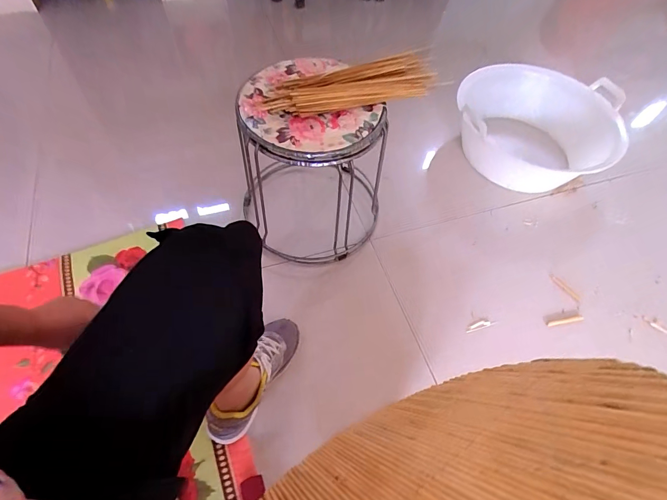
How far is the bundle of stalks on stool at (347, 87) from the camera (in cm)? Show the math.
Opposite edges: (257, 105), (435, 73)
True span across the view ≈ 35.5 cm
Span in the image = √((435 − 257)² + (105 − 73)²) = 181 px
Focal length ≈ 360 px
Depth = focal length × true span ÷ span in the image = 360 × 35.5 ÷ 181 = 70.6 cm
